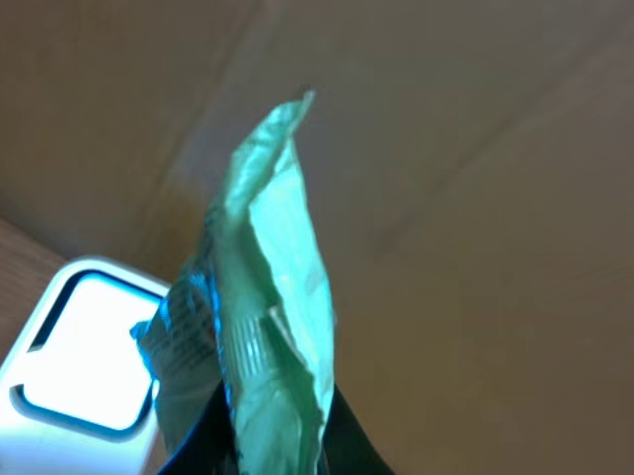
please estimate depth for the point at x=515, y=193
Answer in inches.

10.2 in.

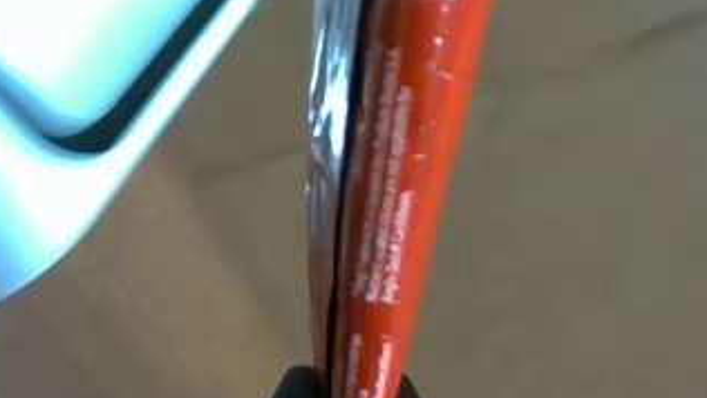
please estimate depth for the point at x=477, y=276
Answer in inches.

11.9 in.

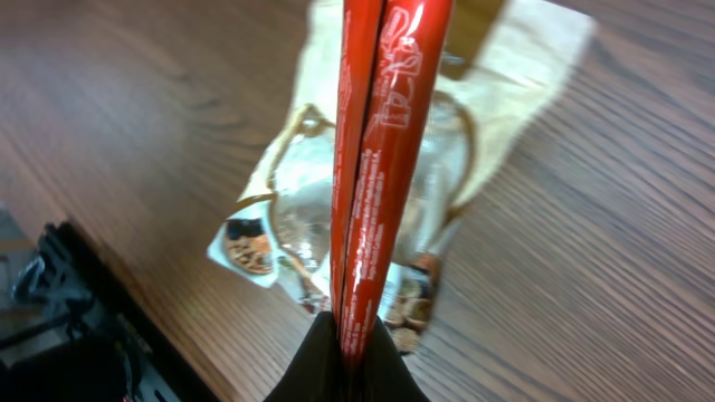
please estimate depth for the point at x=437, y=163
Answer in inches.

8.0 in.

